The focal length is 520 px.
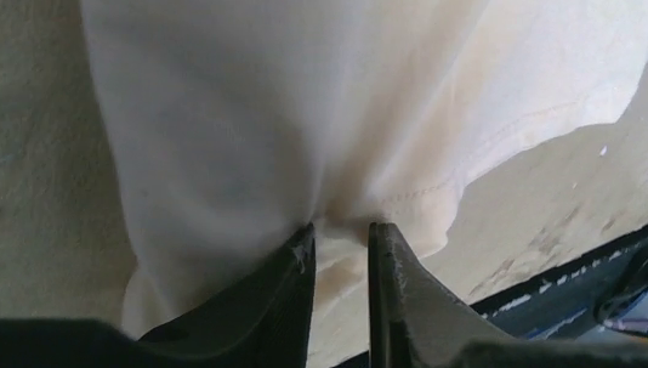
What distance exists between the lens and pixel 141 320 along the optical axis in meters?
0.138

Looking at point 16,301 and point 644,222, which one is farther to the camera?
point 644,222

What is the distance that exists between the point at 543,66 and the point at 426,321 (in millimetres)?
106

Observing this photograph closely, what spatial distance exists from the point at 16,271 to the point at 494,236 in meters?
0.182

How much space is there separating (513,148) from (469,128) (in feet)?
0.109

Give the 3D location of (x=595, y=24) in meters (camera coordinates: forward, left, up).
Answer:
(0.152, -0.085, 0.050)

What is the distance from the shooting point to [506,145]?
0.173 m

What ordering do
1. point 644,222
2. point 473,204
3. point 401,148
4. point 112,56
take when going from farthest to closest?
point 644,222 → point 473,204 → point 401,148 → point 112,56

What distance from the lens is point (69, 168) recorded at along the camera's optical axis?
0.103 meters

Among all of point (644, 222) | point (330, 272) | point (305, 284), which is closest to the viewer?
point (305, 284)

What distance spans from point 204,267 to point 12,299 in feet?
0.128

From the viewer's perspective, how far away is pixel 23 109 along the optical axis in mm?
91

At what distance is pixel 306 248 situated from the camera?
12.4 cm

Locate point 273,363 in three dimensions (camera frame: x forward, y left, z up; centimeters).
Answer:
(8.1, 0.7, -2.7)

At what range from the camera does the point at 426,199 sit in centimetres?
16.2

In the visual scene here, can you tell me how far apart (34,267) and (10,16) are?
0.056 metres

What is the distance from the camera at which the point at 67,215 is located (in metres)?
0.111

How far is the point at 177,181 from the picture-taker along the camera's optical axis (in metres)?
0.112

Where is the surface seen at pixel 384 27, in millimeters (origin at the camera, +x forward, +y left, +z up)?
(118, -14, 36)

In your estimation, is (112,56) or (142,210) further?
(142,210)

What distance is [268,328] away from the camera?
0.082m

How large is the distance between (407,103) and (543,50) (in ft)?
0.169

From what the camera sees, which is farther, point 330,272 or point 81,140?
point 330,272
